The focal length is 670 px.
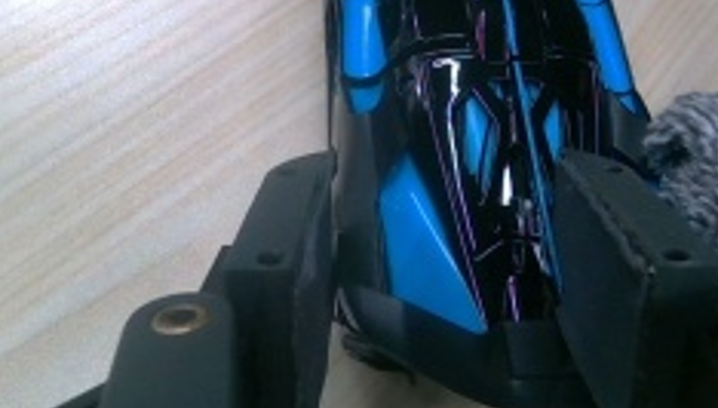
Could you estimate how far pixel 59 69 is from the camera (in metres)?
0.156

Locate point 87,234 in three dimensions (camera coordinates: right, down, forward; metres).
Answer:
(-0.055, 0.006, 0.137)

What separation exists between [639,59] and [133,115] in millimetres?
128

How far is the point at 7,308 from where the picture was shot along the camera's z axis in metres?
0.129

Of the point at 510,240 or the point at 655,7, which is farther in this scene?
the point at 655,7

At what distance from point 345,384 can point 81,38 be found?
0.104 meters

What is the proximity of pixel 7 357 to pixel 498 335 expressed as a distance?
3.54 inches

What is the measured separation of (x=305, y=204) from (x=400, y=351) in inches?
0.95

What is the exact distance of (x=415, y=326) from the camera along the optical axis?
9.2cm

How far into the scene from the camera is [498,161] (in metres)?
0.099

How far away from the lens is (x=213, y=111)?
15.4 cm

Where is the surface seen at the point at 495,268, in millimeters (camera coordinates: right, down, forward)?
(19, 9, 94)

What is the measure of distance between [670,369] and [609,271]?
12 millimetres

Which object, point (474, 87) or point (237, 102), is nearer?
point (474, 87)

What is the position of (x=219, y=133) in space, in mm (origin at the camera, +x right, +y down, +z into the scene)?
(-31, -16, 151)

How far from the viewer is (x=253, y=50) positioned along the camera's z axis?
16.3 cm

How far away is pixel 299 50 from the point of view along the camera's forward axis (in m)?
0.164

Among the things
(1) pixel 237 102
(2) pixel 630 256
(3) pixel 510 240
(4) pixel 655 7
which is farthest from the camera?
(4) pixel 655 7

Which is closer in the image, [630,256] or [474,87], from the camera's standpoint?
[630,256]

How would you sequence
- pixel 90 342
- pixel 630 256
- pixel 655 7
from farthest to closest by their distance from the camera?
pixel 655 7
pixel 90 342
pixel 630 256

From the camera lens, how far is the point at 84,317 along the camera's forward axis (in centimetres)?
12.9

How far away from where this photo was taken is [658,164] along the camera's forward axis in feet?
0.324

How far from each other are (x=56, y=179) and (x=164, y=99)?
2.9 cm
